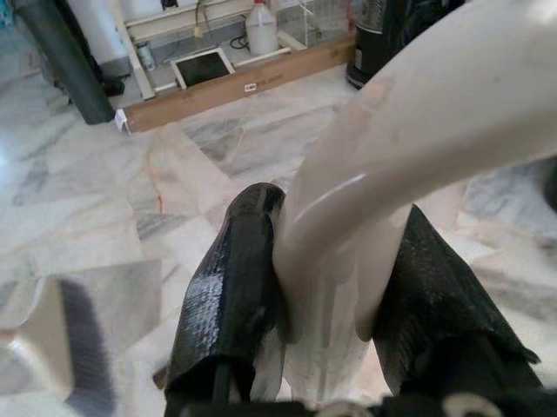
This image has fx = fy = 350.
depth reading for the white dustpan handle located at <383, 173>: 7.2 centimeters.
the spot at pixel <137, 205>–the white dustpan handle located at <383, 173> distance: 116.4 centimeters.
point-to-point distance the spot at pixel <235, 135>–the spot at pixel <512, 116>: 131.5 centimeters.
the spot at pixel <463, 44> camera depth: 6.8 centimeters.
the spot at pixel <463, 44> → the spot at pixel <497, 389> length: 7.3 centimeters.
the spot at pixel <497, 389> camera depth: 7.7 centimeters.
